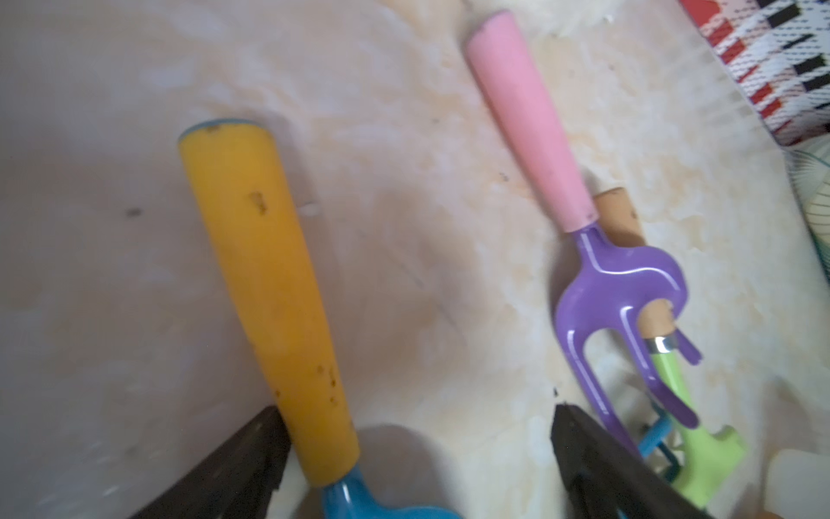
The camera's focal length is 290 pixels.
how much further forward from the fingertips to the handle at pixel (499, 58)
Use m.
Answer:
The remaining forward travel before the fingers are even with the handle at pixel (499, 58) is 0.095 m.
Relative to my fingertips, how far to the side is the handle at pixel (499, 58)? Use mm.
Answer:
Relative to the jaws, the side-to-side position of the handle at pixel (499, 58) is 37 mm right.
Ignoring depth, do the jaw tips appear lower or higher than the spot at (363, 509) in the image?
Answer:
The jaw tips are higher in the image.
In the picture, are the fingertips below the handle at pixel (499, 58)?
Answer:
Yes.
